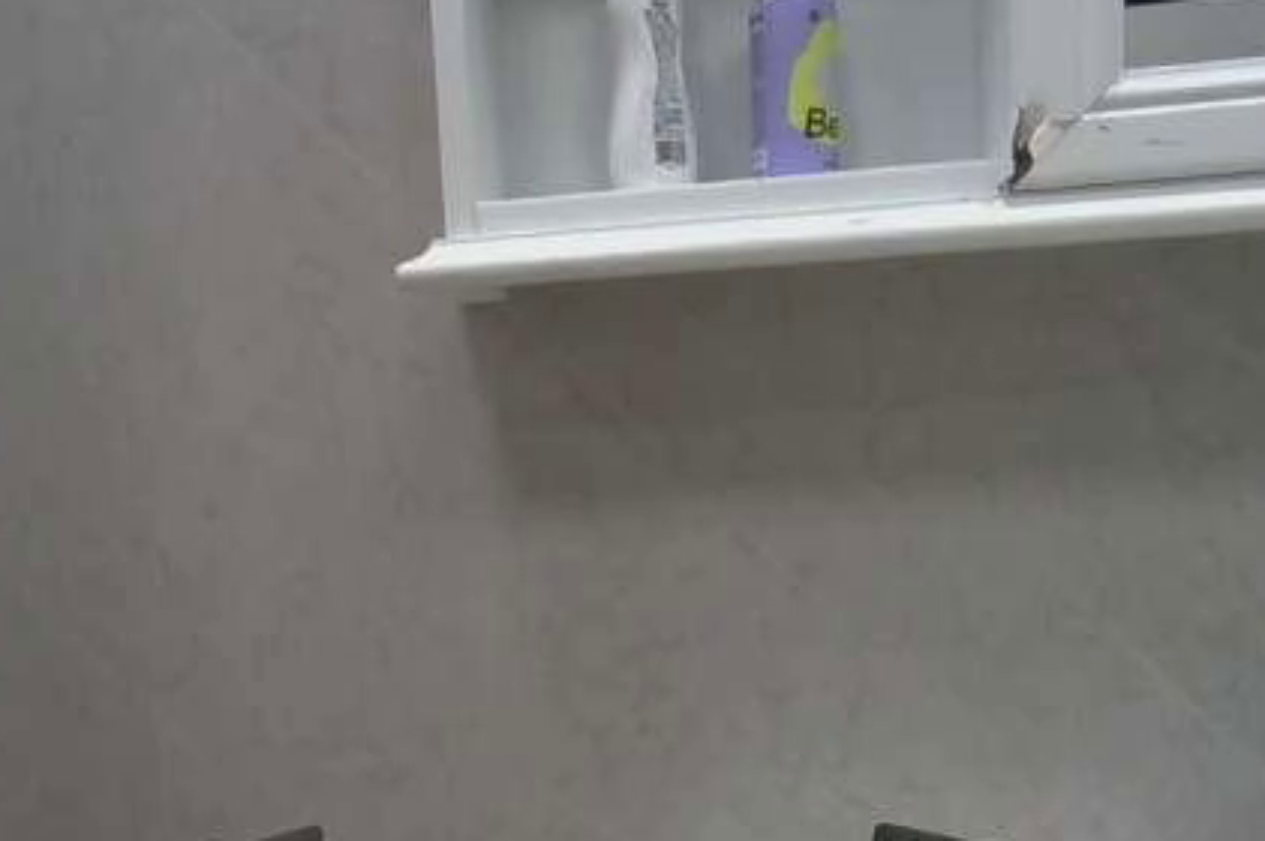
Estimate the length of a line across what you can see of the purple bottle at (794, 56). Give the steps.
Physical size ≈ 4.5 cm
Opposite edges: (751, 58), (841, 54)
Apparent size = sqrt((841 - 751)^2 + (58 - 54)^2) = 90 px
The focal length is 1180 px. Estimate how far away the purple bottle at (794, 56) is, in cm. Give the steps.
Depth = focal length * physical size / apparent size = 1180 * 4.5 / 90 = 59.0 cm
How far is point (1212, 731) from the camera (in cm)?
66.4
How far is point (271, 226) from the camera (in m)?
0.715
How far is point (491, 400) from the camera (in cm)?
70.6
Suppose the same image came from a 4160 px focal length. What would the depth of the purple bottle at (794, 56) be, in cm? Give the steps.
Depth = focal length * physical size / apparent size = 4160 * 4.5 / 90 = 208.0 cm
